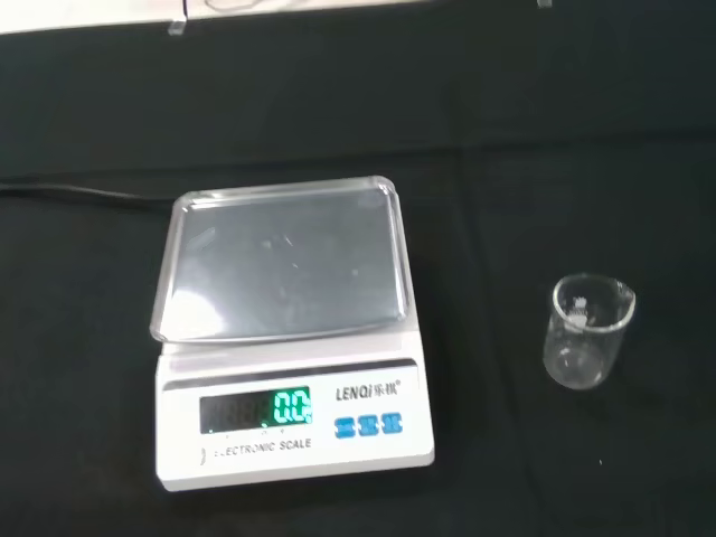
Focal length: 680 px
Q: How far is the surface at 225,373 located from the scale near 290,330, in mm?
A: I'd say 54 millimeters.
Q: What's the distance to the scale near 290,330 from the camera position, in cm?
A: About 48.2 centimeters.
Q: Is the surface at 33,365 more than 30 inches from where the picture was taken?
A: no
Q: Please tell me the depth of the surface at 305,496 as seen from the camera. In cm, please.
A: It's about 46.6 centimeters away.
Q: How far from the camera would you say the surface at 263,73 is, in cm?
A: Around 83.2 centimeters.
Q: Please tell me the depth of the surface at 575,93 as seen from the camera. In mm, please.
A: It's about 769 millimeters away.
